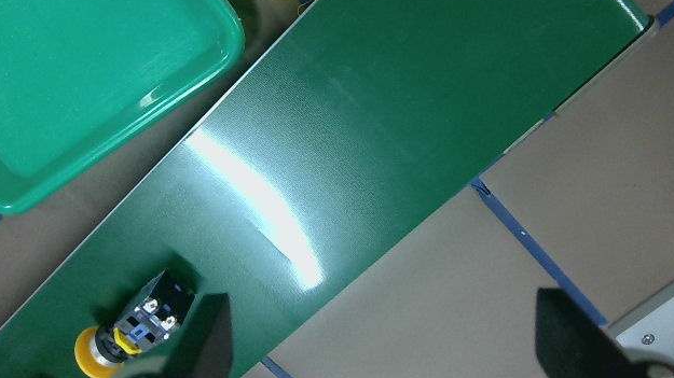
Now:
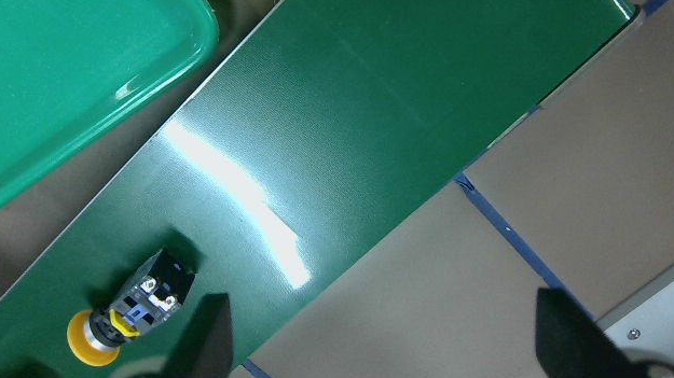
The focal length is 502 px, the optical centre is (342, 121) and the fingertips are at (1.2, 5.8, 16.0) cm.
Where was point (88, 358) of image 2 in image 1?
[94, 372]
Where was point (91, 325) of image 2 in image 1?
[96, 342]
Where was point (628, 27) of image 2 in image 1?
[641, 37]
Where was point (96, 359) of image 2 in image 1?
[101, 373]
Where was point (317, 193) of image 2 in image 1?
[329, 205]
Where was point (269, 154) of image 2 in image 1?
[287, 164]
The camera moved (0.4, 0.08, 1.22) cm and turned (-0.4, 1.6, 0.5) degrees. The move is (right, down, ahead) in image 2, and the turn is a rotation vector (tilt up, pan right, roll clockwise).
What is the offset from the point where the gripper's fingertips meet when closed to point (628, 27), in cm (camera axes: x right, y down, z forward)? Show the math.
In image 1: (641, 37)
Lens distortion: small
Without the rotation = (641, 37) rotated by (0.4, -1.6, -0.5) degrees = (622, 32)
Disparity in x = 622 - 628 = -6 px, too small to triangulate
Depth by eye ~ 28.3 cm
Right of the camera = (x - centre x) * depth / focal length = (628 - 342) * 28.3 / 502 = 16.1 cm
Down from the camera = (y - centre y) * depth / focal length = (27 - 121) * 28.3 / 502 = -5.3 cm
From the fingertips = (right, down, depth) - fingertips = (16.1, -5.3, 28.3) - (1.2, 5.8, 16.0) = (14.9, -11.1, 12.3) cm
Between the fingers? no
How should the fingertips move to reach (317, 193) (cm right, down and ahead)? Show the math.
In image 1: (329, 205)
Lens distortion: small
Without the rotation = (329, 205) rotated by (0.4, -1.6, -0.5) degrees = (316, 202)
Disparity in y = 202 - 193 = 9 px, too small to triangulate
Depth by eye ~ 31.4 cm
Right of the camera = (x - centre x) * depth / focal length = (317 - 342) * 31.4 / 502 = -1.6 cm
Down from the camera = (y - centre y) * depth / focal length = (193 - 121) * 31.4 / 502 = 4.5 cm
From the fingertips = (right, down, depth) - fingertips = (-1.6, 4.5, 31.4) - (1.2, 5.8, 16.0) = (-2.8, -1.3, 15.4) cm
Between the fingers? no
